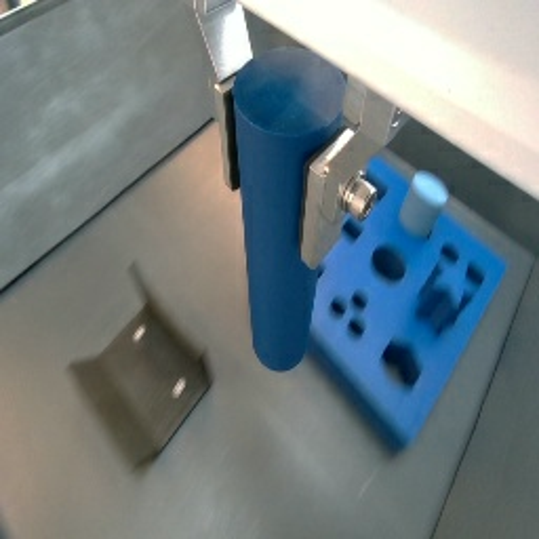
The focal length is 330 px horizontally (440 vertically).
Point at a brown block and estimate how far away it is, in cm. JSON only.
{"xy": [144, 384], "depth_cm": 38.5}
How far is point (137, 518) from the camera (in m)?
0.335
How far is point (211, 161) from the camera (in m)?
0.548
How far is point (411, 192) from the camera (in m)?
0.405
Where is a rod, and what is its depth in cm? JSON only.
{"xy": [274, 222], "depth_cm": 13.4}
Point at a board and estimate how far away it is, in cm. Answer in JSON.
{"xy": [436, 356], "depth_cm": 36.0}
